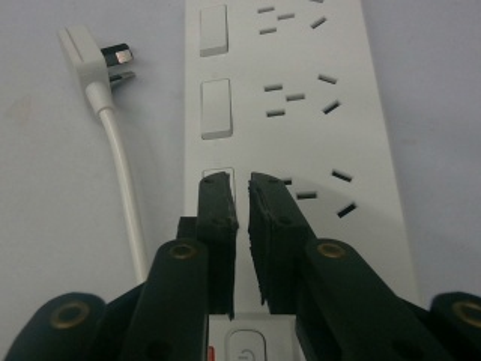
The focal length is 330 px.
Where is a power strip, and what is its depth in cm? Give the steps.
Pixel: (286, 121)
Edge pixels: (185, 184), (388, 145)
Span in pixels = sqrt((388 - 185)^2 + (184 - 145)^2) = 207 px
True span: about 8.5 cm
Distance from the camera = focal length * true span / span in pixels = 330 * 8.5 / 207 = 13.6 cm
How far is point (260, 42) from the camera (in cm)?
15.5
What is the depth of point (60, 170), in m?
0.19
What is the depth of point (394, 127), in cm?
15.4
